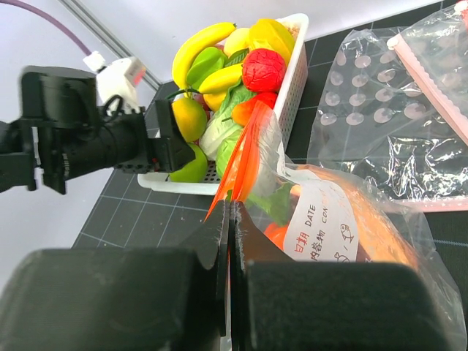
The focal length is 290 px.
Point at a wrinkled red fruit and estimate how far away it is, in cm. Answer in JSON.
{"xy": [264, 66], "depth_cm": 42.1}
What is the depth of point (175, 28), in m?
0.74
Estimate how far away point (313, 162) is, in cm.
42.8
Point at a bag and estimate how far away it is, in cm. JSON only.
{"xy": [320, 215], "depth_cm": 16.5}
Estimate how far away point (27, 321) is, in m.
0.03
